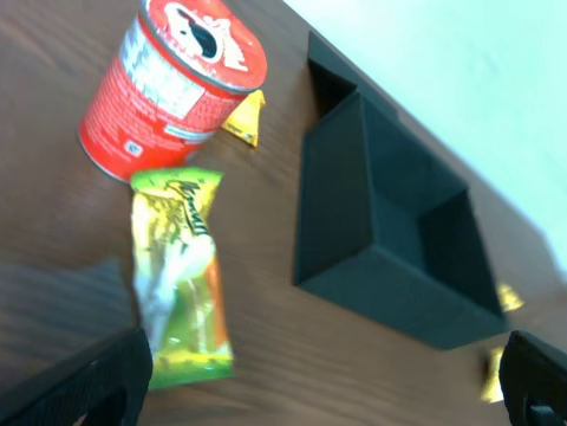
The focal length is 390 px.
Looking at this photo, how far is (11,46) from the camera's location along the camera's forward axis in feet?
0.810

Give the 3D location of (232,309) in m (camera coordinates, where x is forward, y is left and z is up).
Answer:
(0.255, 0.033, -0.063)

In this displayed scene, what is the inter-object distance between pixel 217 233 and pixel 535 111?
722mm

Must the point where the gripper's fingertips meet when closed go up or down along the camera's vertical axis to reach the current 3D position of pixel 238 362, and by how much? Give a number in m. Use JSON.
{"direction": "down", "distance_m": 0.058}

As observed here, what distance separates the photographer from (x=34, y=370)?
178 millimetres

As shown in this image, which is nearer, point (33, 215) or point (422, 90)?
point (33, 215)

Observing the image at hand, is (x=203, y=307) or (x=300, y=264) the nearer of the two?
(x=203, y=307)

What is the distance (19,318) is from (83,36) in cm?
20.2

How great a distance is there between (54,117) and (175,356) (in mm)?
160

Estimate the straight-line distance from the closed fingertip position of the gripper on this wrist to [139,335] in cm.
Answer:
4.4

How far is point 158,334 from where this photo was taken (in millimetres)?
197

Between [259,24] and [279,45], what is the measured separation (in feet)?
0.109

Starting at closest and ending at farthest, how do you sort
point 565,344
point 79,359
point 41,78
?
point 79,359
point 41,78
point 565,344

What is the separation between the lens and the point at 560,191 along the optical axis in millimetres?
869

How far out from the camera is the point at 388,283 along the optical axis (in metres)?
0.280

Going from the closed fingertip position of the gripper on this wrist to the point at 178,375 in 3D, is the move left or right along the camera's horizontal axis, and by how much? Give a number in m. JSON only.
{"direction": "left", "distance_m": 0.059}

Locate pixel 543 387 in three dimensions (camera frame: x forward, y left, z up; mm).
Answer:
(72, -53, -35)

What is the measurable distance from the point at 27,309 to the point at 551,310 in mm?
819

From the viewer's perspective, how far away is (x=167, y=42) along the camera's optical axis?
17.7 cm

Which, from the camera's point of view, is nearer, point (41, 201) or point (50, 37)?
point (41, 201)

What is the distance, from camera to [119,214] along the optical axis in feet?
0.784

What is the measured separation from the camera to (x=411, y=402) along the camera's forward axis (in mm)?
320

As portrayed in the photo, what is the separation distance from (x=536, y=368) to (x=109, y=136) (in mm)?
225

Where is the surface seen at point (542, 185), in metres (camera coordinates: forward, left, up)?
(0.857, -0.622, 0.067)

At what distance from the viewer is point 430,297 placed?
0.295m

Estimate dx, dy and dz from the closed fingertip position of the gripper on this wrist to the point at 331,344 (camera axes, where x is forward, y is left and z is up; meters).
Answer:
(0.200, -0.029, -0.068)

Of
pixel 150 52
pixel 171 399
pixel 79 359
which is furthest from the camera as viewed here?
pixel 171 399
